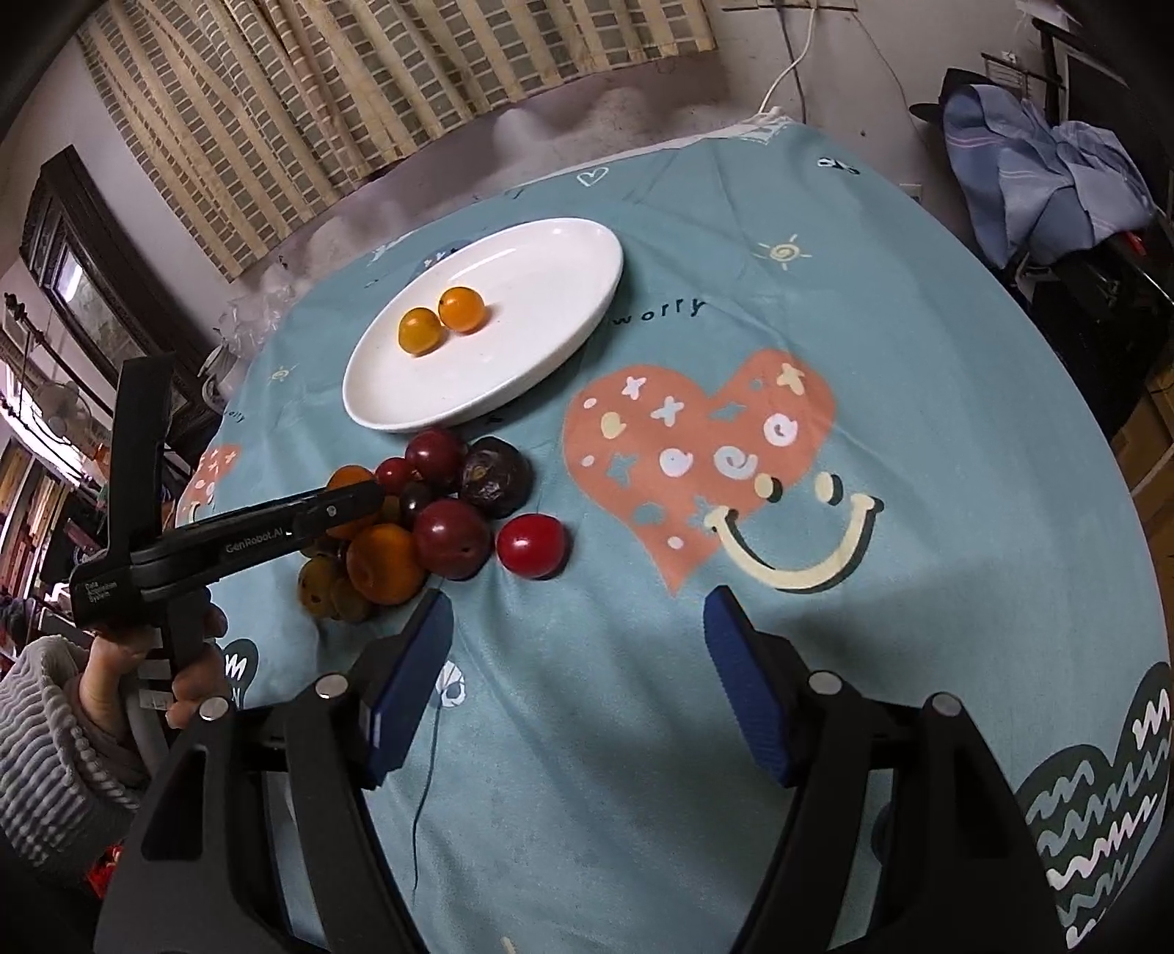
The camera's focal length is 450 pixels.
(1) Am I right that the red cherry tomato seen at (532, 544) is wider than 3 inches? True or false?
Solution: False
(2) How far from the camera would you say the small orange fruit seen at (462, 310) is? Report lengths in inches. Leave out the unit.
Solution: 13.4
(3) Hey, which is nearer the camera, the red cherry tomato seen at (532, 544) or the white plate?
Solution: red cherry tomato
